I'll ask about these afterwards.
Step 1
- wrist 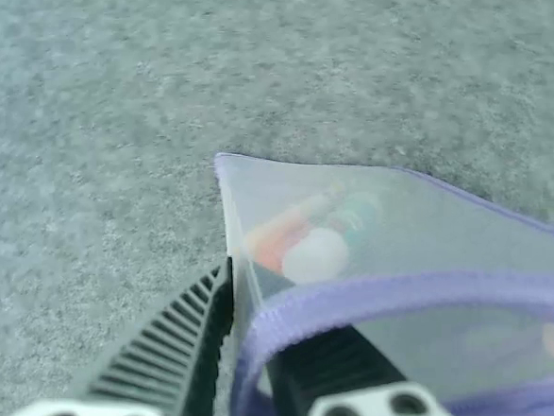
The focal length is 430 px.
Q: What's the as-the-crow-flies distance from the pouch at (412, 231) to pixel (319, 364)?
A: Straight-line distance, the pouch at (412, 231) to pixel (319, 364): 0.188 metres.
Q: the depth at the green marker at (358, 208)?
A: Relative to the camera, the green marker at (358, 208) sits at a depth of 0.263 metres.
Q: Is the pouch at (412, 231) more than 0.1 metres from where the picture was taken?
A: yes
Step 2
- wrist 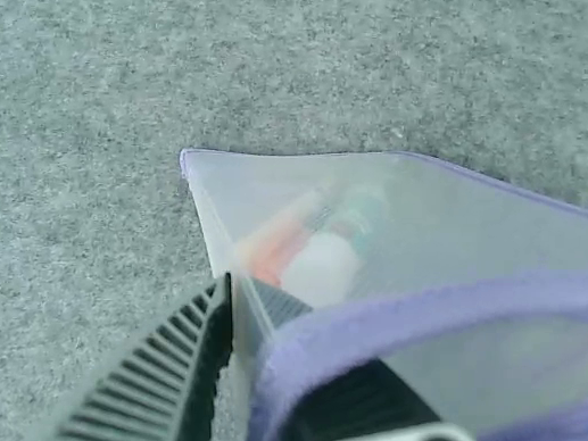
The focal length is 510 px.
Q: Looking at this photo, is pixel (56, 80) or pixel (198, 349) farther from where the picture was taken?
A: Of the two, pixel (56, 80) and pixel (198, 349), the farther is pixel (56, 80).
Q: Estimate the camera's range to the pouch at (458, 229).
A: The pouch at (458, 229) lies at roughly 0.278 metres from the camera.
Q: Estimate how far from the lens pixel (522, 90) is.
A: Pixel (522, 90) has a depth from the camera of 0.312 metres.
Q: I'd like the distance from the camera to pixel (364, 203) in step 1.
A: The camera sees pixel (364, 203) in step 1 at a depth of 0.264 metres.
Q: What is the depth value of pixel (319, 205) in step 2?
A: Relative to the camera, pixel (319, 205) in step 2 sits at a depth of 0.288 metres.
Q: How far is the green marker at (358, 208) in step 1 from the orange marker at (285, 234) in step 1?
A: The 3D distance between the green marker at (358, 208) in step 1 and the orange marker at (285, 234) in step 1 comes to 0.048 metres.
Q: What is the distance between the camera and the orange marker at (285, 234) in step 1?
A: The orange marker at (285, 234) in step 1 lies at roughly 0.258 metres from the camera.
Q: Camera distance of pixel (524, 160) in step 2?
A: Pixel (524, 160) in step 2 appears at a camera distance of 0.303 metres.
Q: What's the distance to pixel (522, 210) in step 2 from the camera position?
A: The range from the camera to pixel (522, 210) in step 2 is 0.287 metres.
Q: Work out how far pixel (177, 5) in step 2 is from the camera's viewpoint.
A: The distance from the camera to pixel (177, 5) in step 2 is 0.310 metres.
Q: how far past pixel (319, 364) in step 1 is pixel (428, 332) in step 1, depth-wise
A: Relative to pixel (319, 364) in step 1, pixel (428, 332) in step 1 is further back by 0.155 metres.
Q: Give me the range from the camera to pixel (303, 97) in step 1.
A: The distance between the camera and pixel (303, 97) in step 1 comes out to 0.304 metres.
